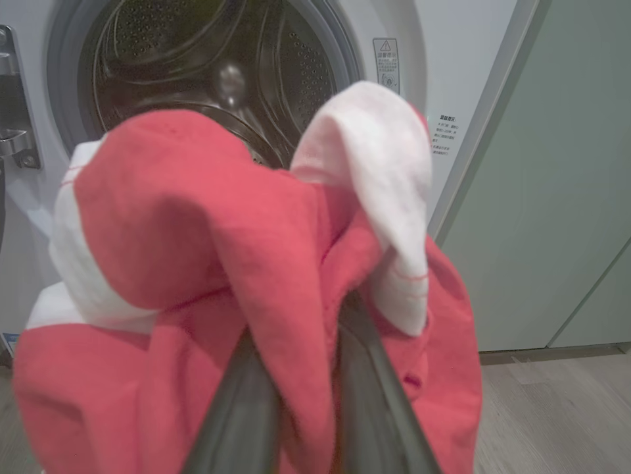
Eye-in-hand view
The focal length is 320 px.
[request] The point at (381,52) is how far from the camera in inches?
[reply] 13.4 in
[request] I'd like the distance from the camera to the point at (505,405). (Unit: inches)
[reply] 27.3 in
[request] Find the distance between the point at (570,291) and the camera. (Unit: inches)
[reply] 25.2 in
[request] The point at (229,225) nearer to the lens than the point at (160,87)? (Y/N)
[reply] Y
